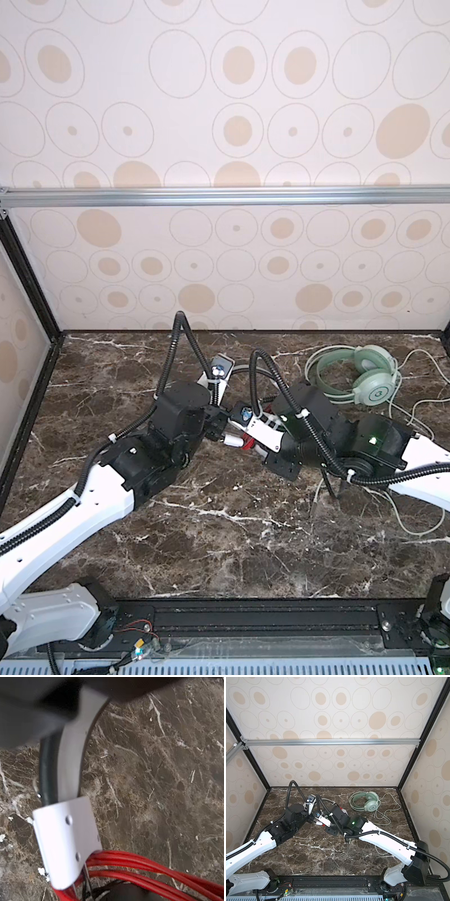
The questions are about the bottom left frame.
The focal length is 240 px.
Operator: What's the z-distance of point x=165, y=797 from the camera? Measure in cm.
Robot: 40.1 centimetres
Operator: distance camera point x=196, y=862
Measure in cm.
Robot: 38.1 centimetres
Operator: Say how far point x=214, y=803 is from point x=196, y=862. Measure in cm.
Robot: 11.1 centimetres
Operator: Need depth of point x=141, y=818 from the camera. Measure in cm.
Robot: 37.2 centimetres
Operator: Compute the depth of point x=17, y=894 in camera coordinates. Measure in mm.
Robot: 281 millimetres
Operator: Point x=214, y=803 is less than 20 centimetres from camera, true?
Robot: no
